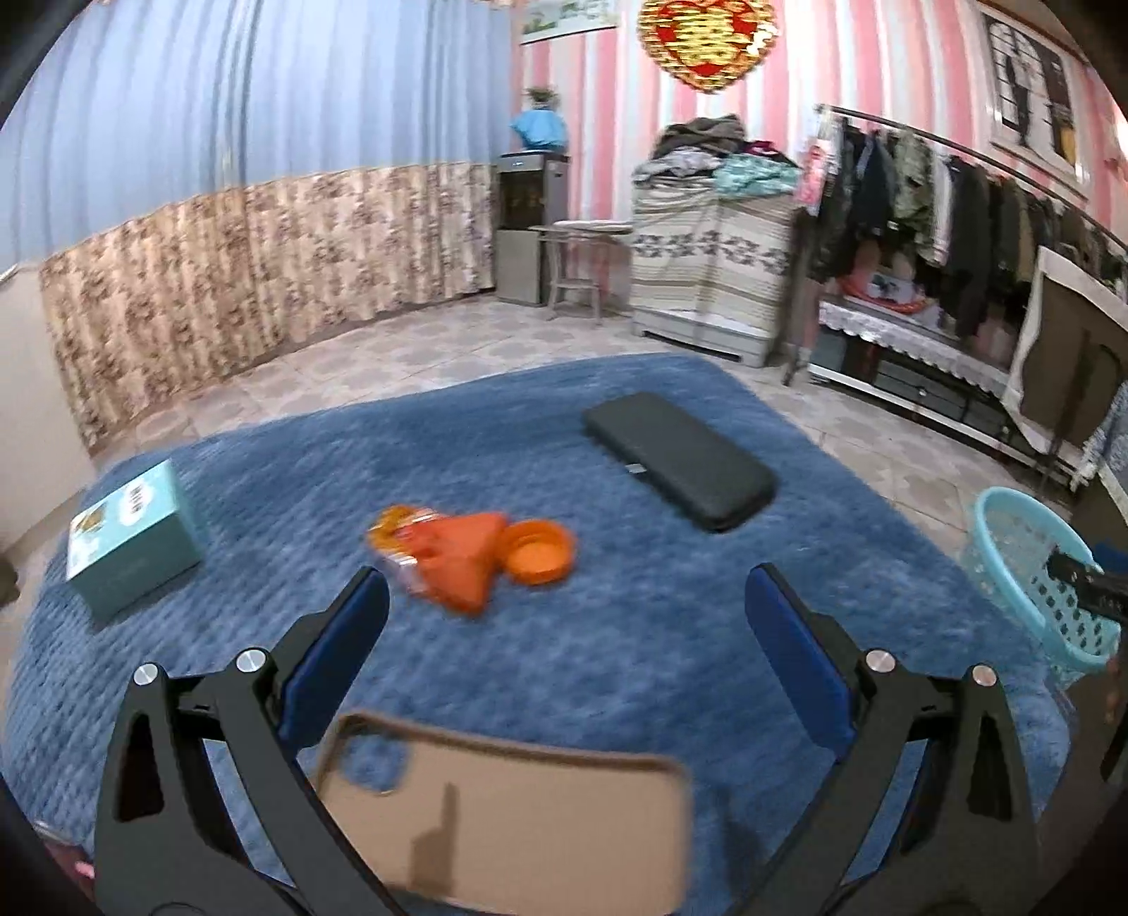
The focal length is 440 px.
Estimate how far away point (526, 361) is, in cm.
189.0
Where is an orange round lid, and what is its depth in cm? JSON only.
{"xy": [538, 548], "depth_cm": 24.9}
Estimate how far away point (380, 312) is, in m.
2.428
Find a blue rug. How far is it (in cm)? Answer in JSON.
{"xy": [640, 653], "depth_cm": 19.5}
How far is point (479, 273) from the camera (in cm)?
283.9
